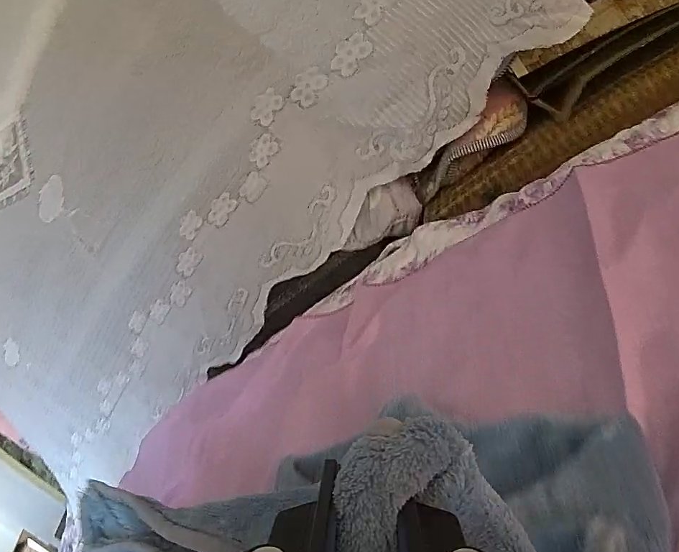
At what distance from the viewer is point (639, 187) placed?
23.3cm

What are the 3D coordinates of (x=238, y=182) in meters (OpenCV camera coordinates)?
(-0.131, -0.125, 0.563)

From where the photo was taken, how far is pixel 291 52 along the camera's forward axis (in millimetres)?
439

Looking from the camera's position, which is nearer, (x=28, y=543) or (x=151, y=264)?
(x=151, y=264)

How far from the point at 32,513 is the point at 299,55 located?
1.835 m

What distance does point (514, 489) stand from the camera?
169mm

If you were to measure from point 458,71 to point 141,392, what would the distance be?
778 mm

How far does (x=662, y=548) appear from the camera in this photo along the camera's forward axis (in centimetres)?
10.1

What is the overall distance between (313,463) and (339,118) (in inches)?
14.05

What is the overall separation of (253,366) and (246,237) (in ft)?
0.596

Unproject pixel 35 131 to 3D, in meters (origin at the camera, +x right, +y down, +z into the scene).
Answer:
(-0.483, -0.258, 0.561)

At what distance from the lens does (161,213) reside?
0.609 meters

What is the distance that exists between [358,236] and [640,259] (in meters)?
0.383

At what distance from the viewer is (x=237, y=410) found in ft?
1.633

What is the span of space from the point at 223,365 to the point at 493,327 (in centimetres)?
56.8

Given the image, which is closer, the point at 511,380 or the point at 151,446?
the point at 511,380

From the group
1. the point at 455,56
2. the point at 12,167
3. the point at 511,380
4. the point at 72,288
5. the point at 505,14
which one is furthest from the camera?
the point at 72,288

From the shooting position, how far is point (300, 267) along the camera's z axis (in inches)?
24.29

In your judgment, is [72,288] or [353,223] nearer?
[353,223]

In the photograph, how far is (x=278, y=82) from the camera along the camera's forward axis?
46.6cm

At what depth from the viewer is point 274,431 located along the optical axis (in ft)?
1.343

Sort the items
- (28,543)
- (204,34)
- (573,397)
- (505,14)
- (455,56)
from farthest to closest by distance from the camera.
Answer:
(28,543)
(204,34)
(455,56)
(505,14)
(573,397)

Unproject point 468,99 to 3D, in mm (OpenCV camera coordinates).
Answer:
(127, -186, 415)
